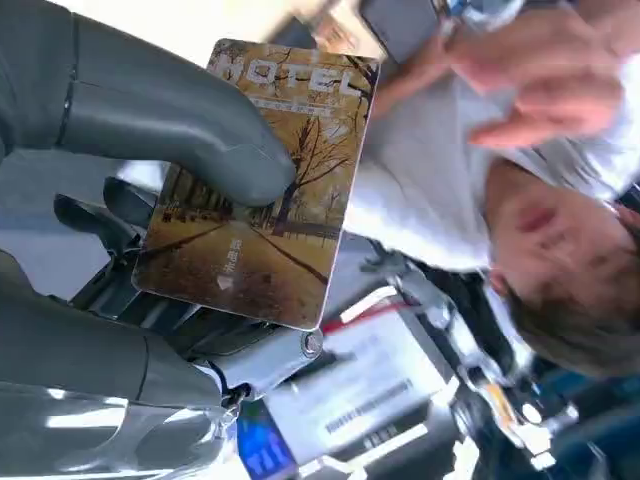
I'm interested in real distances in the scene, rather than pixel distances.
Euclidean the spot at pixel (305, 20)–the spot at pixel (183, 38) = 13.5 centimetres.
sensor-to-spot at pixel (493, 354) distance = 174.1 centimetres.
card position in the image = (257, 262)
